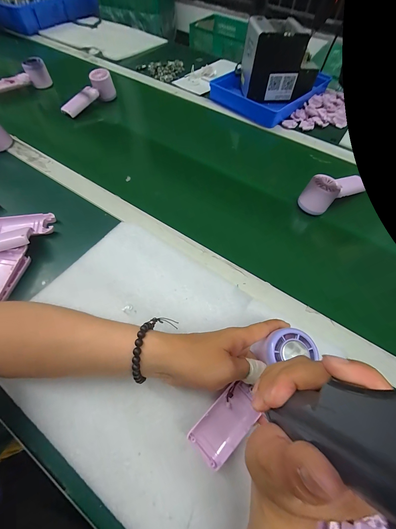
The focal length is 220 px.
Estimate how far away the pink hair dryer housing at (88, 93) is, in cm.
60.1
